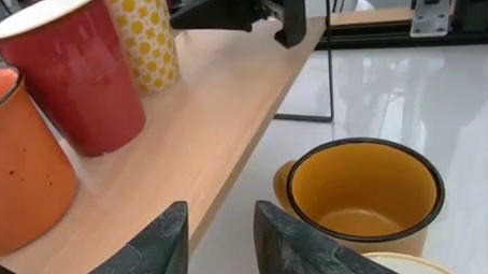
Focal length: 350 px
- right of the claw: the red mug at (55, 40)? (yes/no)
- no
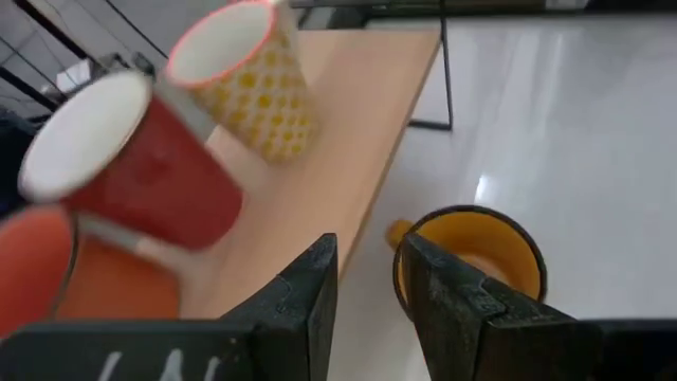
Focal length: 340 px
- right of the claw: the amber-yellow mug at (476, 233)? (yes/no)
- yes
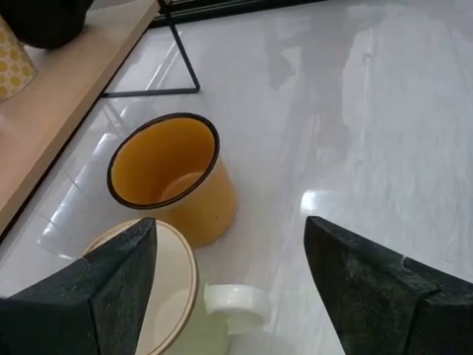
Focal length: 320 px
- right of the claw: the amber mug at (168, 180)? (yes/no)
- no
